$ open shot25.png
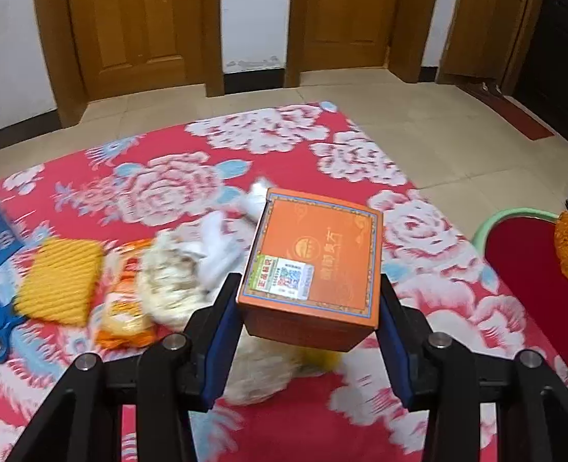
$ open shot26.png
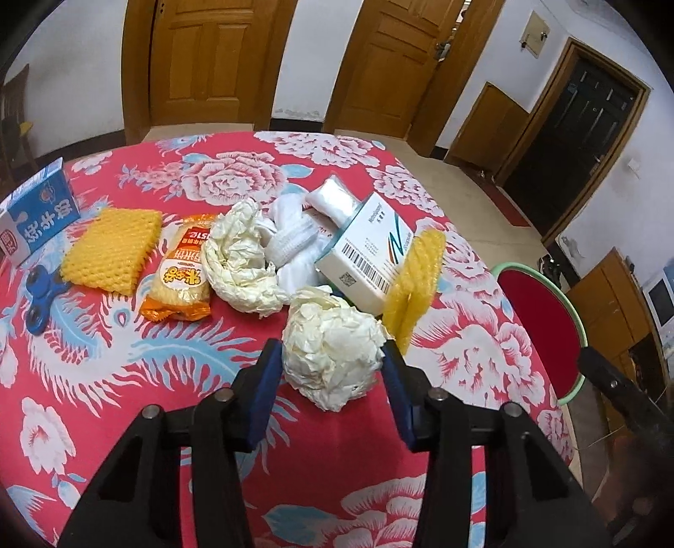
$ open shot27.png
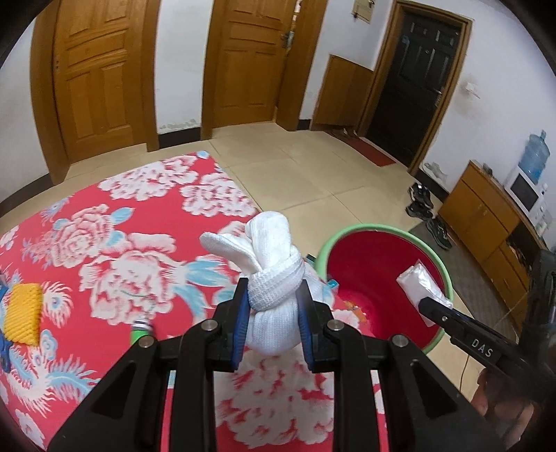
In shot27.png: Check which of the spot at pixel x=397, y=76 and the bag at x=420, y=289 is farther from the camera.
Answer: the spot at pixel x=397, y=76
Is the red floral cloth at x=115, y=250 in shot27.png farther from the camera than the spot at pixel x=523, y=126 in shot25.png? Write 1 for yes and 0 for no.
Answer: 0
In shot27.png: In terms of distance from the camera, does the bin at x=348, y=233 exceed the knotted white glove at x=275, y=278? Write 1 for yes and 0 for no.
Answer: 1
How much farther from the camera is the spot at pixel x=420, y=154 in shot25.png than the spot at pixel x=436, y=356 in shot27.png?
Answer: 0.68 m
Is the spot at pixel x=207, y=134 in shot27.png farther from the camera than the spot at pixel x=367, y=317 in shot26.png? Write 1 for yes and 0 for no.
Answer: 1
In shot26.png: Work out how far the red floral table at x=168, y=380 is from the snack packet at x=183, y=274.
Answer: approximately 0.07 m
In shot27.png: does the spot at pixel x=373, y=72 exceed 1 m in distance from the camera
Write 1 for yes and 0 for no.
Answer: 1
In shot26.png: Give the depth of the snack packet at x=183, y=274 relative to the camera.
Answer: approximately 0.14 m
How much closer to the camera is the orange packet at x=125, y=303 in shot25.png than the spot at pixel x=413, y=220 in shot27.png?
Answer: 1.12 m
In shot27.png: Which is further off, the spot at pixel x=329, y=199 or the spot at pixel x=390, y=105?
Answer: the spot at pixel x=390, y=105
